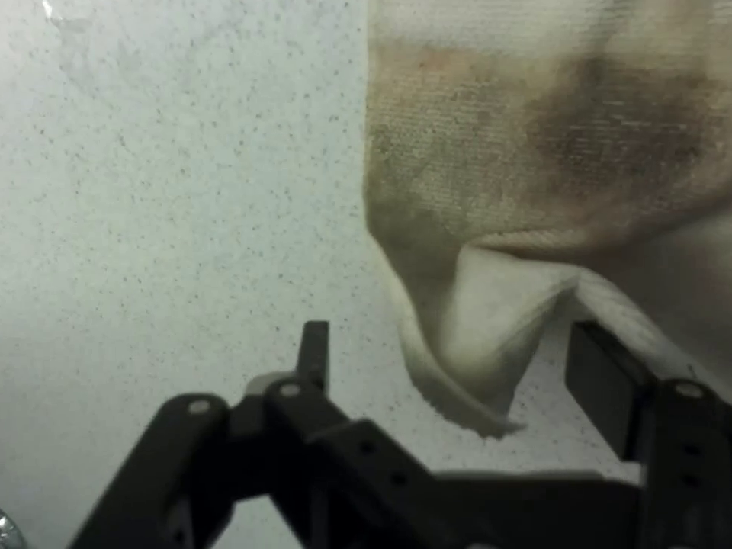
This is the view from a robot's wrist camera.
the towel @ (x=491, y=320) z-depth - 17.0 cm
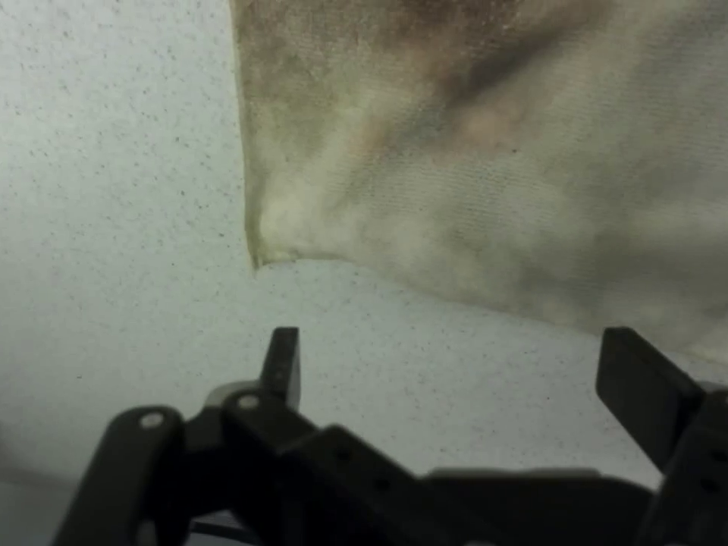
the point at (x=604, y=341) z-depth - 16.0 cm
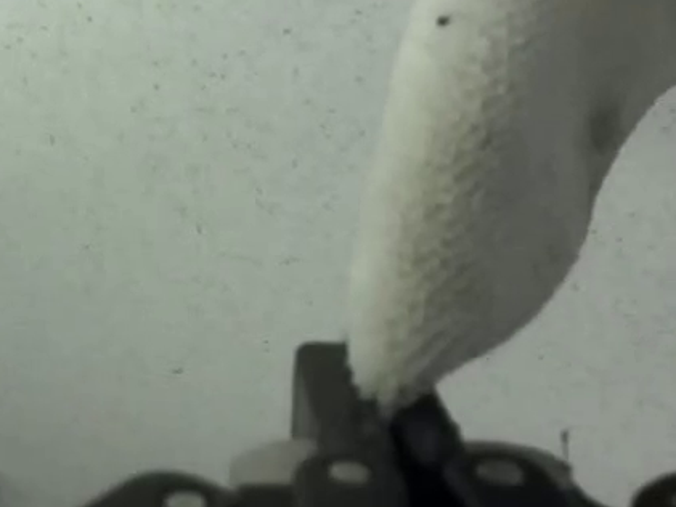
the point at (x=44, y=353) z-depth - 51.4 cm
